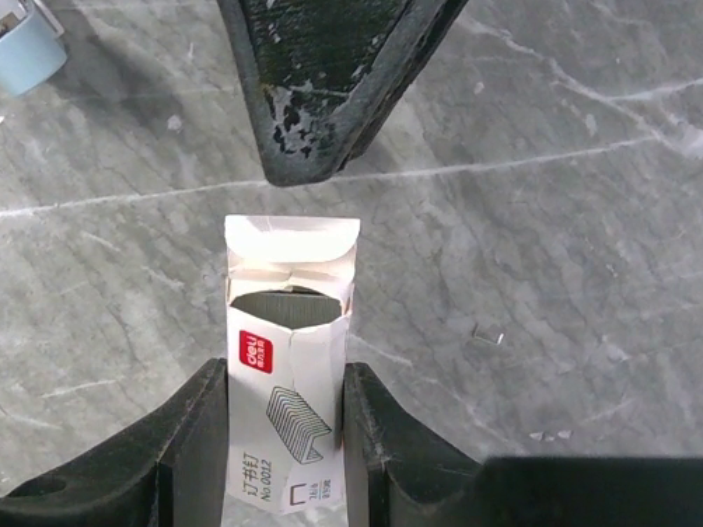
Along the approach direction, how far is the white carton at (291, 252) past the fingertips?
7 mm
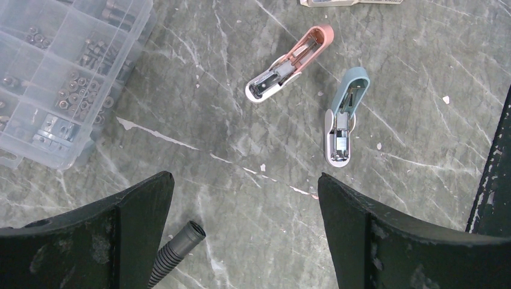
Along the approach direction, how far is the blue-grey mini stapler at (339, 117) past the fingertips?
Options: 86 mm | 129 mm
129 mm
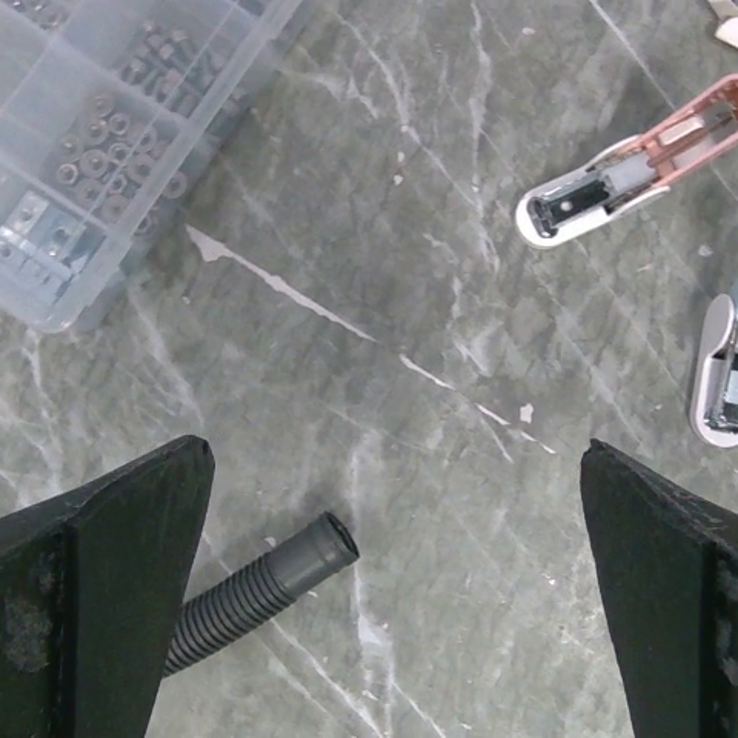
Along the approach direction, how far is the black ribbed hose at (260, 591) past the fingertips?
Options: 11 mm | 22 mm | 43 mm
22 mm
